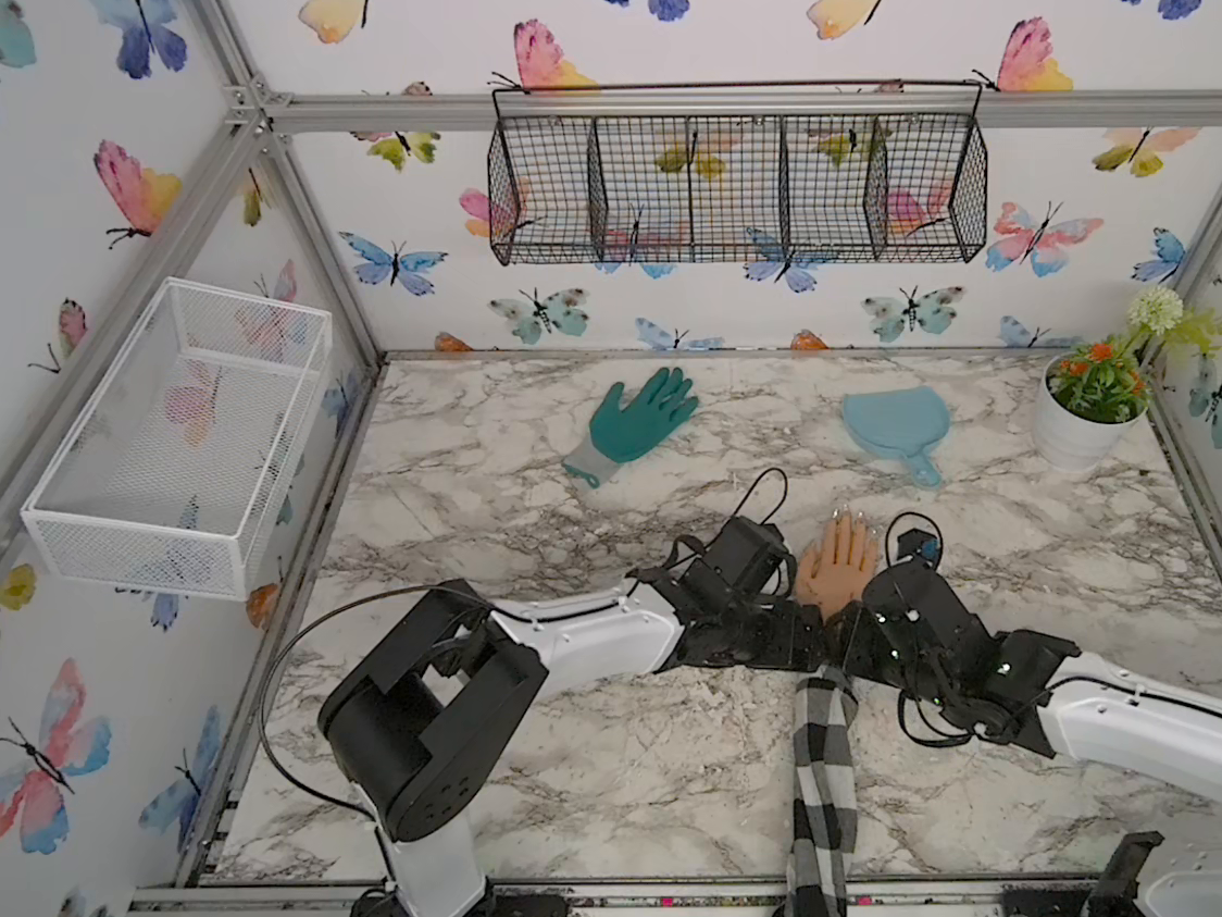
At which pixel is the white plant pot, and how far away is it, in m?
(1093, 412), 1.031 m
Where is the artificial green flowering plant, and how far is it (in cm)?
(1087, 379), 97.1 cm
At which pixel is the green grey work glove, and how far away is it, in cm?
(620, 433), 113.5 cm
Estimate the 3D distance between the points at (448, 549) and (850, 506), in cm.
51.3
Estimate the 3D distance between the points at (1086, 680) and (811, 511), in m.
0.522
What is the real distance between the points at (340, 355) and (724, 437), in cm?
58.0
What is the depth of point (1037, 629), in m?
0.957
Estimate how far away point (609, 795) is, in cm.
84.0
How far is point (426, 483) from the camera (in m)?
1.090
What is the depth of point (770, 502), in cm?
106.8
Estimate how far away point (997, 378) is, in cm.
121.0
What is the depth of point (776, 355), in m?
1.261
